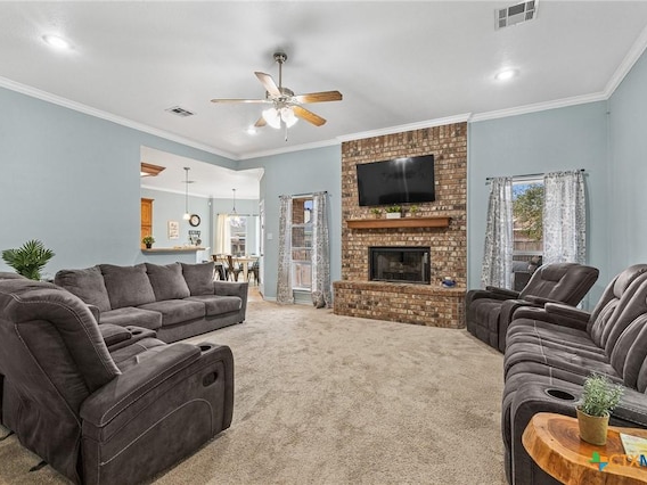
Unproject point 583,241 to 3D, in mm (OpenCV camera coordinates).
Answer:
(3171, -8, 4314)

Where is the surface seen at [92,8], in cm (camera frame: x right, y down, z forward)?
(-175, -178, 266)

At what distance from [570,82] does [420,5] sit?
242cm

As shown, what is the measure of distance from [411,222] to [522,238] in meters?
1.50

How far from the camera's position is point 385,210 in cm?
571

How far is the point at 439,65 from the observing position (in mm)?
3562

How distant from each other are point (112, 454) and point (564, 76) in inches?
197

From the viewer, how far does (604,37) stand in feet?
10.1

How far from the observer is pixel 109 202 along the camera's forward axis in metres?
4.88

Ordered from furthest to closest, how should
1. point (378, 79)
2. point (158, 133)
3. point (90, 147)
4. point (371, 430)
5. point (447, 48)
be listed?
point (158, 133) → point (90, 147) → point (378, 79) → point (447, 48) → point (371, 430)

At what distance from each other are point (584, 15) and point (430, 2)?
1276 mm

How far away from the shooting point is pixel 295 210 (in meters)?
6.88

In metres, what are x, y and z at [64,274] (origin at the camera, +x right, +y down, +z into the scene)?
(-2.72, 0.34, 3.68)

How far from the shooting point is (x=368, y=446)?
1997mm

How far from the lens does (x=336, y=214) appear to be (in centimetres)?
624

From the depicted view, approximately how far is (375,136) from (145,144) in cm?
362

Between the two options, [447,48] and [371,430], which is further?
[447,48]

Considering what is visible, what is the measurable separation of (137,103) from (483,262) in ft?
16.5

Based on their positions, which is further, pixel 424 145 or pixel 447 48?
pixel 424 145

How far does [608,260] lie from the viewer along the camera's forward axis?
4285mm

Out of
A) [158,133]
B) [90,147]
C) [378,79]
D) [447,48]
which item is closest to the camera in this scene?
[447,48]

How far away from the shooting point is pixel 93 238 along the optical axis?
4702 millimetres

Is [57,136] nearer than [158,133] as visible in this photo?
Yes
